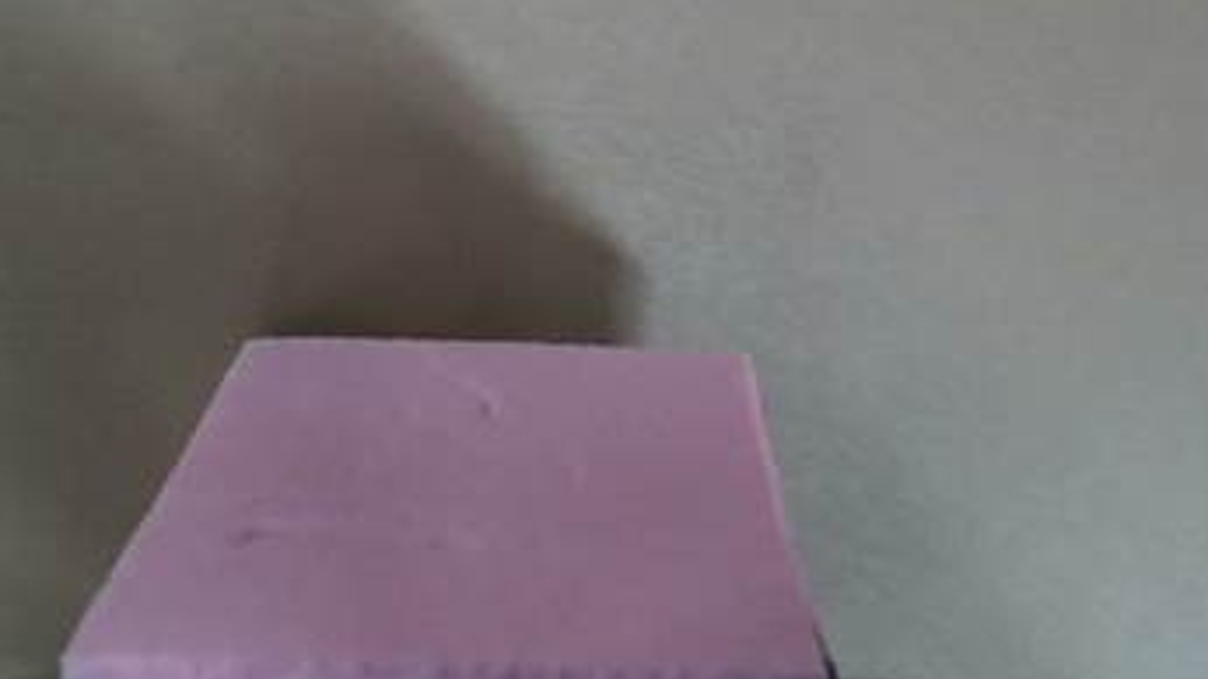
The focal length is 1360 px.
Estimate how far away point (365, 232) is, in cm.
16.4
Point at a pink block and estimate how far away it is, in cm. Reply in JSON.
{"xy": [446, 663], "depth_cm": 10.5}
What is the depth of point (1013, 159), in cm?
18.6
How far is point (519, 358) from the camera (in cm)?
15.5
